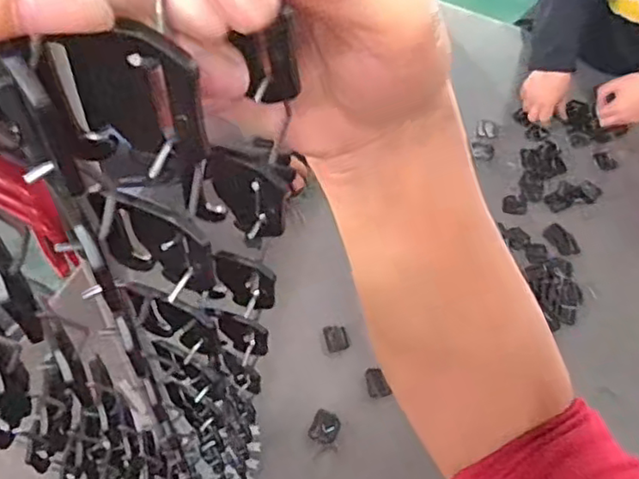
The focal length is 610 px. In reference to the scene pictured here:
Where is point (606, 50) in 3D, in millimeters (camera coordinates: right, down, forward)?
(531, -349, 1134)

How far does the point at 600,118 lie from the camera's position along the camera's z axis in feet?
3.61

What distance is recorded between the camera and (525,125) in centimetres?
112.2

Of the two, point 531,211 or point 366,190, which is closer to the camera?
point 366,190

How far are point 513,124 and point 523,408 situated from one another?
3.042 ft

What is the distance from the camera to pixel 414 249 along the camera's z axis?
0.744 ft

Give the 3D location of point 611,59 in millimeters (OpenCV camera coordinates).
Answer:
(544, -334, 1139)

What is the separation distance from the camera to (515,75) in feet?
3.85

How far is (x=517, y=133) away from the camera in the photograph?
3.658 feet

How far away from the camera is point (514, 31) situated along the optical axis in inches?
49.74

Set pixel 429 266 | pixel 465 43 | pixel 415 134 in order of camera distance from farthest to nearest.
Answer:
pixel 465 43 > pixel 429 266 > pixel 415 134

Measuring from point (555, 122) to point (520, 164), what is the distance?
0.12 metres

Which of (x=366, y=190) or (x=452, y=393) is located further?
(x=452, y=393)

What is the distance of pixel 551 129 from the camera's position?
1.12 meters

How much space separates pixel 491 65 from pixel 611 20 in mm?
219

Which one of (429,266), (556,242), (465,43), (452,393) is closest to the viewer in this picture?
(429,266)

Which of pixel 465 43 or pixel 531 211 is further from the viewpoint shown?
pixel 465 43

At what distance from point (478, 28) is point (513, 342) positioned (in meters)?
1.07

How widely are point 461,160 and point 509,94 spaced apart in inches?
39.23

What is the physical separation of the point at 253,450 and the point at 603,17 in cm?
96.3

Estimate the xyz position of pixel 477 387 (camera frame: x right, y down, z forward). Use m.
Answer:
(0.072, 0.067, 0.273)

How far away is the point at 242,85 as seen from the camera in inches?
5.26

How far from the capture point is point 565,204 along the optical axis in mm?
1021
